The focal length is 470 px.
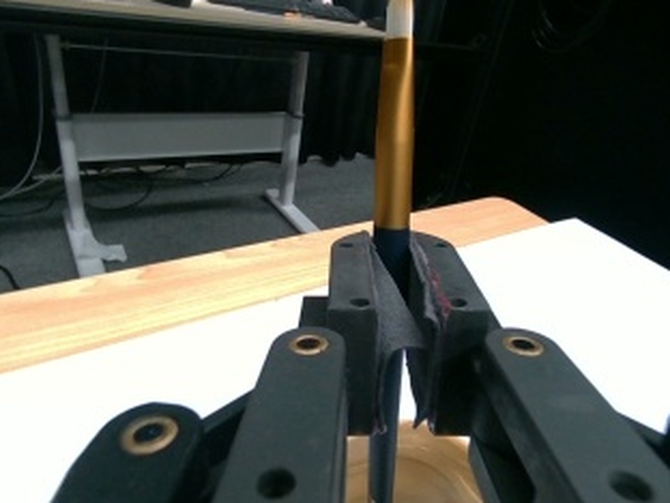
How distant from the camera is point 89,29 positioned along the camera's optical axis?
2.651 feet

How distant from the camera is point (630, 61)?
1084 mm

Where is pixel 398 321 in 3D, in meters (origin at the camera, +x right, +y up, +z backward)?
(0.012, -0.013, -0.086)

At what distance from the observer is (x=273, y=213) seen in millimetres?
1873

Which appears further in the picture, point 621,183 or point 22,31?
point 621,183

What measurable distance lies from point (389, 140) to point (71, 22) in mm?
900

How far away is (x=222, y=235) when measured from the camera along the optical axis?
66.08 inches

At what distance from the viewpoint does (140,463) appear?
52mm

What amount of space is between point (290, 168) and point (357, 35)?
718mm

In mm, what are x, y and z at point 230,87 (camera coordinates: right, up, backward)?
(-348, 550, -1566)

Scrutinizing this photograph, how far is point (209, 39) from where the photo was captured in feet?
3.039

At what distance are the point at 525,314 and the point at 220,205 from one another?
5.333 feet

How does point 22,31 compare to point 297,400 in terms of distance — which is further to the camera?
point 22,31

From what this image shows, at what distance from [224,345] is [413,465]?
15.6 cm

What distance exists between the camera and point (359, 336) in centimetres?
7.8

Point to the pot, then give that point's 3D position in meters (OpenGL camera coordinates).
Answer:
(428, 480), at (0.035, -0.085, -0.172)

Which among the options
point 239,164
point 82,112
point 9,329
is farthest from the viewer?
point 239,164

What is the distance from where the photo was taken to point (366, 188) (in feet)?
7.371
